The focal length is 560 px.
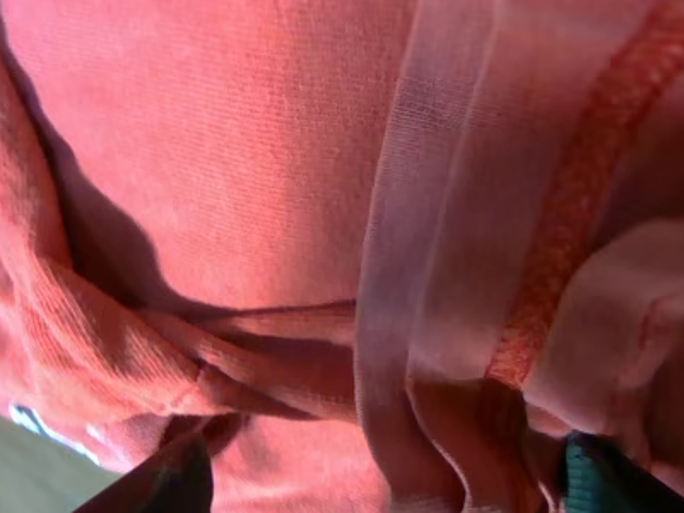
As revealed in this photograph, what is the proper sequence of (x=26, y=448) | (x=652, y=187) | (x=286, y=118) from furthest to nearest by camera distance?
(x=26, y=448), (x=286, y=118), (x=652, y=187)

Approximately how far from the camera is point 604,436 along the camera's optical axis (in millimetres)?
86

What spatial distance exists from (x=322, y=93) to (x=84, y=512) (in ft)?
0.228

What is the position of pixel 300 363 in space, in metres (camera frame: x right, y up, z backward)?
(-0.008, -0.022, -0.113)

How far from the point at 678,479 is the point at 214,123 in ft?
0.329

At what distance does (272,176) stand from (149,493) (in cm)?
5.5

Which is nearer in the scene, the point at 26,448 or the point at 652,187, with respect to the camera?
the point at 652,187

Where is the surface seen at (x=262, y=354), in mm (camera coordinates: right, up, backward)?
(-16, -20, -115)

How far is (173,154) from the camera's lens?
113 mm

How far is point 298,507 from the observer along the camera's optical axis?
0.129 m

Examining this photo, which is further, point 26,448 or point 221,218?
point 26,448

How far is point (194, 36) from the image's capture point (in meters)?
0.101

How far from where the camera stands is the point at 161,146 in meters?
0.113

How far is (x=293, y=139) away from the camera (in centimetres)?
9.8

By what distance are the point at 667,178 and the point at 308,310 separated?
6.7 centimetres

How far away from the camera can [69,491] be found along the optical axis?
203 mm

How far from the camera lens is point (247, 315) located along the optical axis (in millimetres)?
117

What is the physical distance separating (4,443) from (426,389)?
193 millimetres

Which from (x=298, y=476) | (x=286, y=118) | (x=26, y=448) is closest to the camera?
(x=286, y=118)

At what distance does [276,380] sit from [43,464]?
0.142 m

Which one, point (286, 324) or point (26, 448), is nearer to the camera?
point (286, 324)

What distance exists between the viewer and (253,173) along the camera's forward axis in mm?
103

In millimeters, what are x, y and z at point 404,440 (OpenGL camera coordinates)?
(12, -35, -103)
